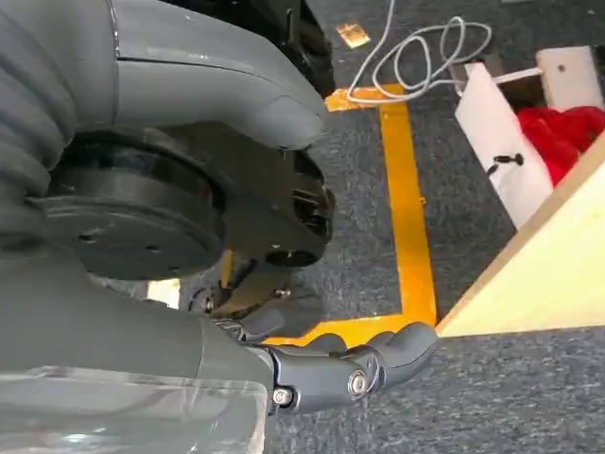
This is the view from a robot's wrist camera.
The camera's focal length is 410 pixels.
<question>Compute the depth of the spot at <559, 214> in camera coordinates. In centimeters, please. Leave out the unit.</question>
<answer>25.5</answer>
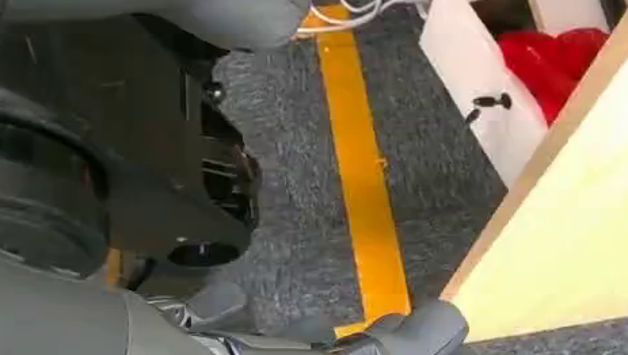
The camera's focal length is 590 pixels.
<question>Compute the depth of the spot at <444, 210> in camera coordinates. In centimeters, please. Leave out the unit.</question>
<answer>80.7</answer>
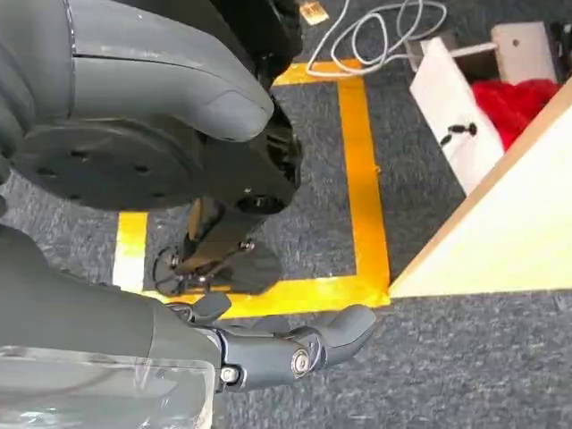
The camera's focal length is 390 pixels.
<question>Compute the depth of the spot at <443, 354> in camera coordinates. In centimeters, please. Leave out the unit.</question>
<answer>65.2</answer>
